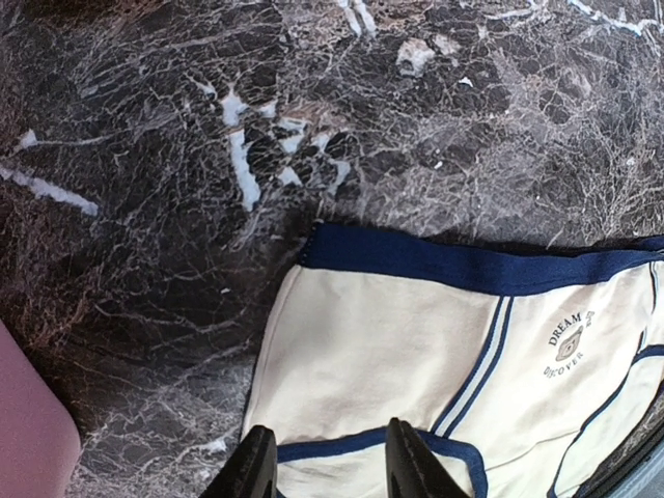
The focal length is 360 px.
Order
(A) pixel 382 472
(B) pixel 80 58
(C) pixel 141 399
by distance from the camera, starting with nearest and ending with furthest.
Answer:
(B) pixel 80 58 < (C) pixel 141 399 < (A) pixel 382 472

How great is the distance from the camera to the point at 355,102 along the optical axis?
0.366ft

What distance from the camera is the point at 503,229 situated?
0.425 feet

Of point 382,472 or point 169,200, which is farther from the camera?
point 382,472

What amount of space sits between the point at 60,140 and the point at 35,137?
12mm

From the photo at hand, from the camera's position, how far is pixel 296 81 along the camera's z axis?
107 mm

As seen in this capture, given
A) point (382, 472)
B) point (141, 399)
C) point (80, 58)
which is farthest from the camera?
point (382, 472)

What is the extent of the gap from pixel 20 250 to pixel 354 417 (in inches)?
5.75

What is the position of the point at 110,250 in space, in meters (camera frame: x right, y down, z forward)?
(-0.073, 0.000, 0.107)

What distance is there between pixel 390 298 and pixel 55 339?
0.130 m

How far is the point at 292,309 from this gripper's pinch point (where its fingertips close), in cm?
4.6

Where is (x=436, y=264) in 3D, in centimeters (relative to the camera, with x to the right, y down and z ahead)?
(4.0, 0.5, 12.2)

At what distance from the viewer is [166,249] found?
0.363ft

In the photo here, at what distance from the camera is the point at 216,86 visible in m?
0.104

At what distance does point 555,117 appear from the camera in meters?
0.125

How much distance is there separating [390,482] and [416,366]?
54 mm

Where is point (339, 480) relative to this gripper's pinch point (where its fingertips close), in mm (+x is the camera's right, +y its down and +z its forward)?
(5, 49, 44)

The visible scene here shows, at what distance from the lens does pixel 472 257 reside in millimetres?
124

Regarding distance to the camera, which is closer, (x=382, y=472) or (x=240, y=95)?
(x=240, y=95)

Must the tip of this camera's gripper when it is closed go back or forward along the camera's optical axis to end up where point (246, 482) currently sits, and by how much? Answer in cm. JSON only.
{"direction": "back", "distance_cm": 3.0}

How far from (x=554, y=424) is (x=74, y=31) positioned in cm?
28.5

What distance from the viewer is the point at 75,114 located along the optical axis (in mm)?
96

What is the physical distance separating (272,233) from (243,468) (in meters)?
0.072

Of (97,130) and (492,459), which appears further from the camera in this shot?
(492,459)

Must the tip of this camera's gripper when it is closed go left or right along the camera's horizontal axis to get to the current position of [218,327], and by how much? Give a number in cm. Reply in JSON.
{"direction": "left", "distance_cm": 3.9}

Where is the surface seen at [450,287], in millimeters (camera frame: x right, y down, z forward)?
(46, 14, 124)

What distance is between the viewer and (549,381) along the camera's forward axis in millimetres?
144
